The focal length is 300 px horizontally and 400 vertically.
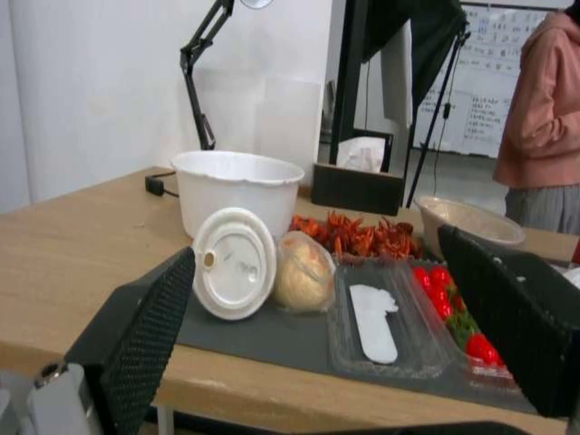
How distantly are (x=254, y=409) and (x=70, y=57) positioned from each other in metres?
0.981

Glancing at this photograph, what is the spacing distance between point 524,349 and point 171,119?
3.009 ft

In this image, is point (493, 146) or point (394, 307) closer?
point (394, 307)

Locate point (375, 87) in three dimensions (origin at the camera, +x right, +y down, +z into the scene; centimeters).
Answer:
(71.4, -86.0, 248.2)

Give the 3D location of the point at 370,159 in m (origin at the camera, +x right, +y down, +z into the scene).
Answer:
(0.206, -0.124, 0.766)

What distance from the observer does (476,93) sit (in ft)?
7.865

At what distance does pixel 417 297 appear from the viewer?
1.133ft

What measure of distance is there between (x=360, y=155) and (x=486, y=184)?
265.7 centimetres

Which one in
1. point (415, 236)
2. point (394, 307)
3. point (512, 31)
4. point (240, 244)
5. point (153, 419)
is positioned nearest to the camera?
point (240, 244)

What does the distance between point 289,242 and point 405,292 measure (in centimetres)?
15.3

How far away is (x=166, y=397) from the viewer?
9.69 inches

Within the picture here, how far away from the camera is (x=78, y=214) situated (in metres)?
0.505

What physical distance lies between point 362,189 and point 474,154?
228.9cm

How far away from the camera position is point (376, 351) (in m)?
0.293

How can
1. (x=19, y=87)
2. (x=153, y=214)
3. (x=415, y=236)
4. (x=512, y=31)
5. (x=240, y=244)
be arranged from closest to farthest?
(x=240, y=244), (x=153, y=214), (x=415, y=236), (x=19, y=87), (x=512, y=31)

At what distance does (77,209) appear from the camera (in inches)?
20.38

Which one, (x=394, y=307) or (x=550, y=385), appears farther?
(x=394, y=307)

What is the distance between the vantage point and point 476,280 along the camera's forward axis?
9.8cm

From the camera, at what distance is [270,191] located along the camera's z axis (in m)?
0.427

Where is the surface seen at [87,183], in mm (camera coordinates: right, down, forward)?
(-644, -95, 924)

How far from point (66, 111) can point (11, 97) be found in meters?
0.121

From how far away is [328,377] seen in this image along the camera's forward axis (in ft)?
0.866

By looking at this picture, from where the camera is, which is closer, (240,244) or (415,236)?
(240,244)
